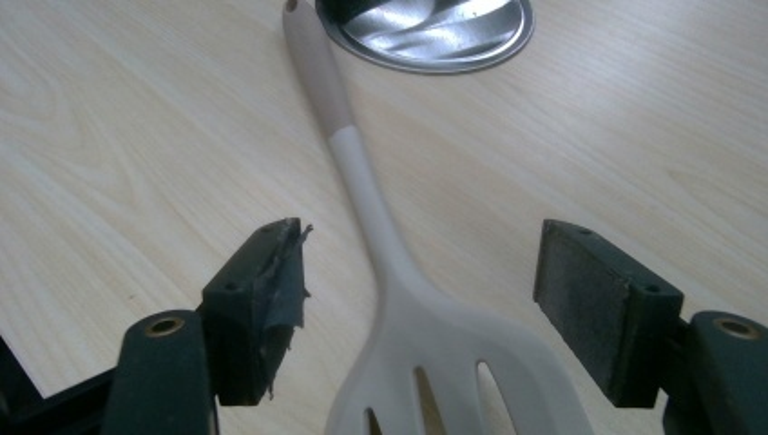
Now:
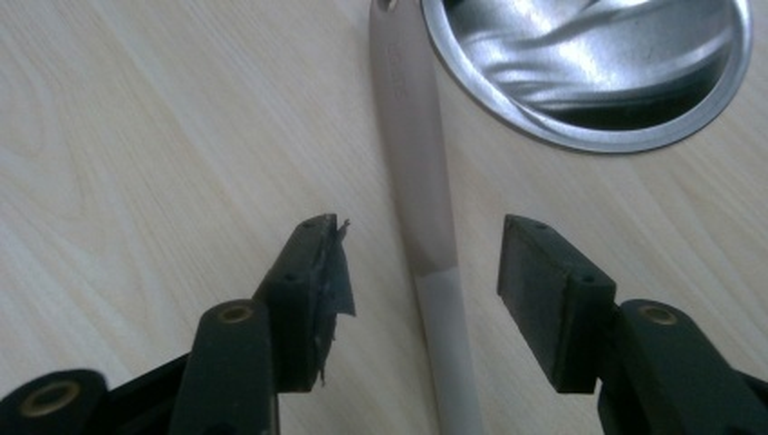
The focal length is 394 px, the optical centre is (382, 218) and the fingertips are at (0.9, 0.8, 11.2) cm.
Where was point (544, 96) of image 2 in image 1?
[410, 49]
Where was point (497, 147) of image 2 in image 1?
[379, 79]
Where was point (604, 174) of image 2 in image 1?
[458, 85]
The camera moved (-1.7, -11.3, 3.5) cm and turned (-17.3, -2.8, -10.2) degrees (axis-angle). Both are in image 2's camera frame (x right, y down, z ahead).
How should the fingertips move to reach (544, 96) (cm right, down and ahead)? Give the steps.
Match in image 1: (410, 49)
Lens distortion: small
Corrected for the turn = (410, 49) rotated by (17.3, 2.8, 10.2) degrees = (485, -108)
Parallax in y = -108 - 96 = -204 px
Pixels from centre = -108 - 218 = -326 px
Depth = (focal length * move down - pixels from centre * move ahead) / parallax = (394 * (-11.3) - (-326) * 3.5) / (-204) = (-4452.2 - (-1141)) / (-204) = -3311.2 / (-204) = 16.2 cm
Right of the camera = (x - centre x) * depth / focal length = (544 - 382) * 16.2 / 394 = 6.7 cm
Down from the camera = (y - centre y) * depth / focal length = (96 - 218) * 16.2 / 394 = -5.0 cm
From the fingertips = (right, down, depth) - fingertips = (6.7, -5.0, 16.2) - (0.9, 0.8, 11.2) = (5.8, -5.8, 5.0) cm
Between the fingers? no
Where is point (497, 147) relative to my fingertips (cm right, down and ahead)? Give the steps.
Match in image 1: (379, 79)
Lens distortion: small
Corrected for the turn = (379, 79) rotated by (17.3, 2.8, 10.2) degrees = (440, -72)
Parallax in y = -72 - 147 = -219 px
Pixels from centre = -72 - 218 = -290 px
Depth = (focal length * move down - pixels from centre * move ahead) / parallax = (394 * (-11.3) - (-290) * 3.5) / (-219) = (-4452.2 - (-1015)) / (-219) = -3437.2 / (-219) = 15.7 cm
Right of the camera = (x - centre x) * depth / focal length = (497 - 382) * 15.7 / 394 = 4.6 cm
Down from the camera = (y - centre y) * depth / focal length = (147 - 218) * 15.7 / 394 = -2.8 cm
From the fingertips = (right, down, depth) - fingertips = (4.6, -2.8, 15.7) - (0.9, 0.8, 11.2) = (3.7, -3.6, 4.5) cm
Between the fingers? no
